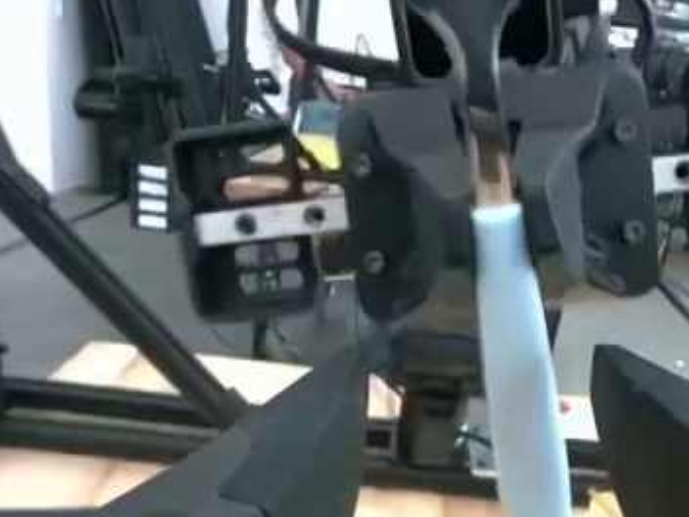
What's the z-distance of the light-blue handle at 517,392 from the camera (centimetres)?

I'd say 11 cm.

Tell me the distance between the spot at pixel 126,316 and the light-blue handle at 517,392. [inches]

Roughly 17 in in a straight line.

